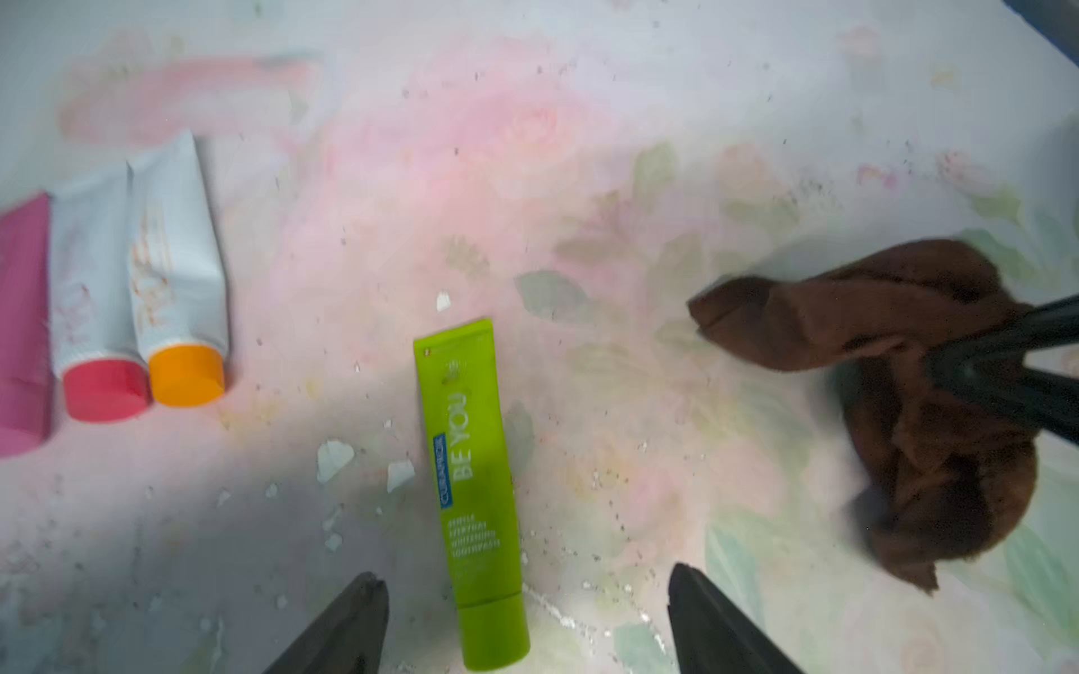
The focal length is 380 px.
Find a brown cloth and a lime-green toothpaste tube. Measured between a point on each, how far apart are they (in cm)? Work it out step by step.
Brown cloth: pixel (950, 459), depth: about 16.2 cm
Lime-green toothpaste tube: pixel (455, 354), depth: about 19.8 cm
Difference in the image plane: about 22.4 cm
Depth difference = 19.8 - 16.2 = 3.6 cm
Distance = sqrt(difference in the image plane^2 + depth difference^2) = sqrt(22.4^2 + 3.6^2) = 22.7 cm
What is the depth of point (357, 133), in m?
0.256
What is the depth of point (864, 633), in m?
0.178
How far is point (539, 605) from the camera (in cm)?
17.5
